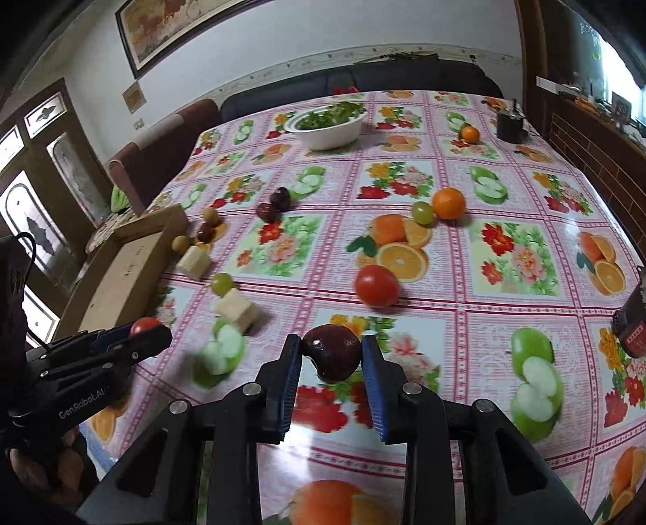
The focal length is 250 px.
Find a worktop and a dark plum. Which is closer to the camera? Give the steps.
Worktop: pixel (464, 282), depth: about 18.4 cm
Dark plum: pixel (332, 357), depth: about 11.3 cm
Comparison: 11.3 < 18.4
Closer to the camera: dark plum
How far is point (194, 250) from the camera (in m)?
0.249
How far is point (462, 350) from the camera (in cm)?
15.0
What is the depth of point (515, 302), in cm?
16.0
